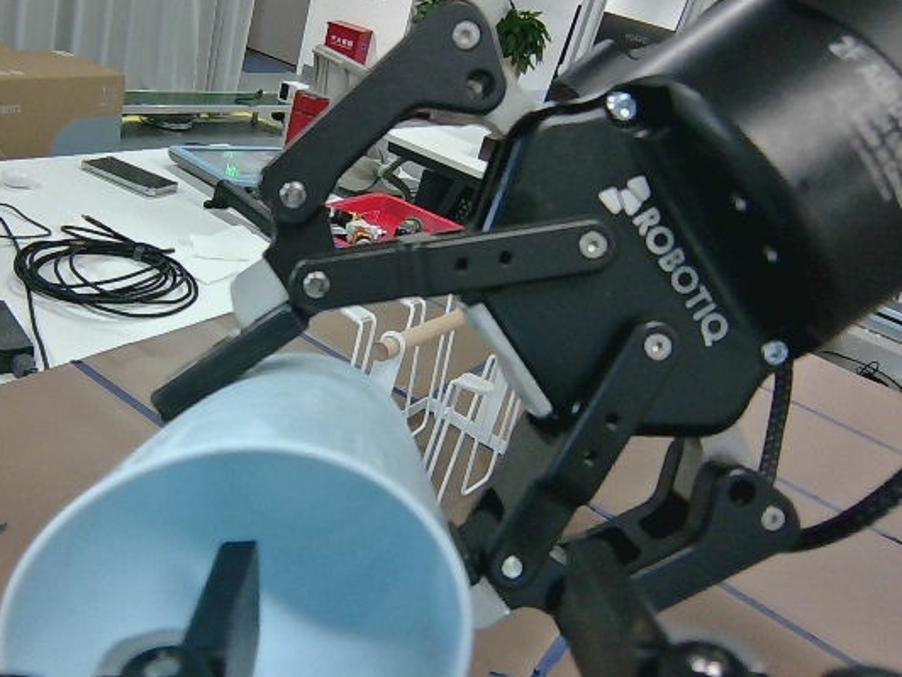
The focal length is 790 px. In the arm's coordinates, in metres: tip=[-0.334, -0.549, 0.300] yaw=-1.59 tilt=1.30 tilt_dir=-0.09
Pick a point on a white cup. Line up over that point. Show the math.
White cup: at (368, 623)
Where the gripper would land: (406, 630)
Error right in the image ~ -0.007 m
Error up in the image ~ 0.008 m
Image right, in the arm's axes = (cos(yaw), sin(yaw)) = (cos(-1.59), sin(-1.59)) = (-0.019, -1.000)
Image up, in the arm's axes = (-sin(yaw), cos(yaw)) = (1.000, -0.019)
Move = error right * image right + error up * image up = -0.007 * (-0.019, -1.000) + 0.008 * (1.000, -0.019) = (0.008, 0.007) m
New position = tip + move = (-0.334, -0.549) + (0.008, 0.007) = (-0.326, -0.542) m
Distance to move = sqrt(0.008**2 + 0.007**2) = 0.011 m
Lined up before the move (within 0.02 m)? 0.011 < 0.02, so yes
